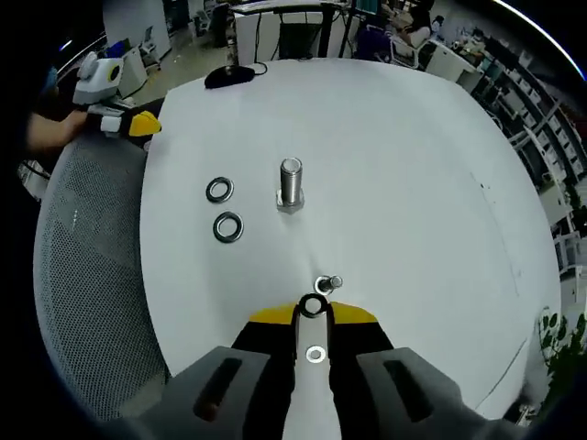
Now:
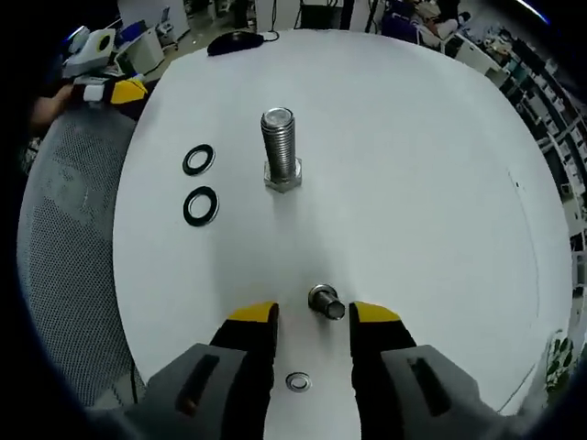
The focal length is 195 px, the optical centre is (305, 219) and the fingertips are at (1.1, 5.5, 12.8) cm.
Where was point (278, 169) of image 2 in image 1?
[289, 197]
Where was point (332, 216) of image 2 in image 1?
[327, 228]
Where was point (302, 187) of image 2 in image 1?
[304, 207]
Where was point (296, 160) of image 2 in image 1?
[299, 189]
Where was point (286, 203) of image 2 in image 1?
[294, 222]
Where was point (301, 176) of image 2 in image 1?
[304, 199]
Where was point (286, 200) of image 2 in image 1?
[294, 219]
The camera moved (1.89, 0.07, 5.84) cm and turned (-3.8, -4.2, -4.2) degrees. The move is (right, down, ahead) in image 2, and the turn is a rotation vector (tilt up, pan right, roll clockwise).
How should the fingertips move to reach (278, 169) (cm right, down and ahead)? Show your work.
Match in image 1: (289, 197)
Lens distortion: too large to triangulate
Depth ≈ 13.3 cm
Right of the camera = (x − centre x) × depth / focal length = (278 − 305) × 13.3 / 195 = -1.8 cm
Down from the camera = (y − centre y) × depth / focal length = (169 − 219) × 13.3 / 195 = -3.4 cm
Offset = (right, down, depth) − fingertips = (-1.8, -3.4, 13.3) − (1.1, 5.5, 12.8) = (-2.9, -8.9, 0.5) cm
Would the fingertips close on that exact spot? no
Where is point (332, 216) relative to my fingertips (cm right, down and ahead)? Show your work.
Match in image 1: (327, 228)
Lens distortion: small
Corrected for the turn = (327, 228) rotated by (3.8, 4.2, 4.2) degrees = (341, 217)
Disparity in x = 341 − 332 = 9 px, too small to triangulate
Depth ≈ 15.0 cm
Right of the camera = (x − centre x) × depth / focal length = (332 − 305) × 15.0 / 195 = 2.1 cm
Down from the camera = (y − centre y) × depth / focal length = (216 − 219) × 15.0 / 195 = -0.2 cm
Offset = (right, down, depth) − fingertips = (2.1, -0.2, 15.0) − (1.1, 5.5, 12.8) = (1.0, -5.7, 2.2) cm
Would the fingertips close on that exact spot? no
